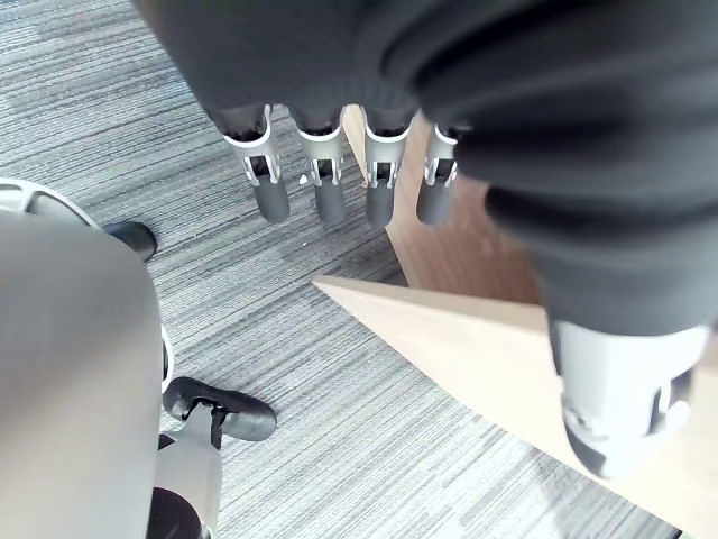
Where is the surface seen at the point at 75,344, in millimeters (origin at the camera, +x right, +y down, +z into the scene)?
(-94, 21, 109)

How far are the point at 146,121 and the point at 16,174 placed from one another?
0.594 ft

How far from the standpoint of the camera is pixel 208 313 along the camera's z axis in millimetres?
563

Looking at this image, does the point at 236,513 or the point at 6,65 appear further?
the point at 236,513

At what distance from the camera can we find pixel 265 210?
0.456 ft

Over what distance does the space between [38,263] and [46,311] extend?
16 mm

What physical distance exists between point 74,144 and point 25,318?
0.535 metres

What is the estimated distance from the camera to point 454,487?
2.661 feet

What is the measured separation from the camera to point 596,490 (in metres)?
1.063

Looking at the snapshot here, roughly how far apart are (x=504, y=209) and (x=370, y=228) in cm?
62.4

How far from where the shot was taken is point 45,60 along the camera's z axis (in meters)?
0.462

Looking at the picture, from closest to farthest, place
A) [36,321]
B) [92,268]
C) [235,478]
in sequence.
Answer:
[36,321] < [92,268] < [235,478]

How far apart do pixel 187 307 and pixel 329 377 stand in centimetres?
28.3

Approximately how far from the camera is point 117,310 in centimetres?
12.9

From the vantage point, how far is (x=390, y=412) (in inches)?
28.52

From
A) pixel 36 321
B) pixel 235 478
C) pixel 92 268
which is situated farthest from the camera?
pixel 235 478

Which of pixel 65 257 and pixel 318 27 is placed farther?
pixel 65 257

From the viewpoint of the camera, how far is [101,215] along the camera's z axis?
49.7cm

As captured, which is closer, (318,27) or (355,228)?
(318,27)

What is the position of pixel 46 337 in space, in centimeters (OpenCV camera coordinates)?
(-9.6, 1.7, 10.1)

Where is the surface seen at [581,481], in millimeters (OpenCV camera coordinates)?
(641, 608, 1024)

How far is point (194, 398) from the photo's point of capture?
548mm

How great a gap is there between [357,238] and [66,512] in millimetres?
595
